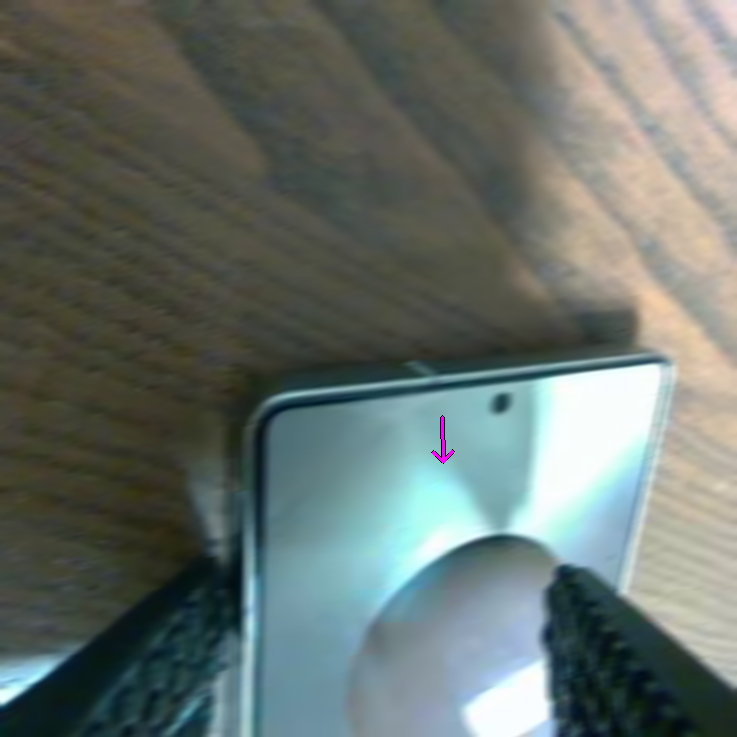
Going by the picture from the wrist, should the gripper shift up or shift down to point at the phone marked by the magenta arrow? Up
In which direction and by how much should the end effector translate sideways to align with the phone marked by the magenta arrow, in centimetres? Right by 0.9 cm
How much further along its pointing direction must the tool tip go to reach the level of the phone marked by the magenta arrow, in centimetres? Approximately 1.3 cm
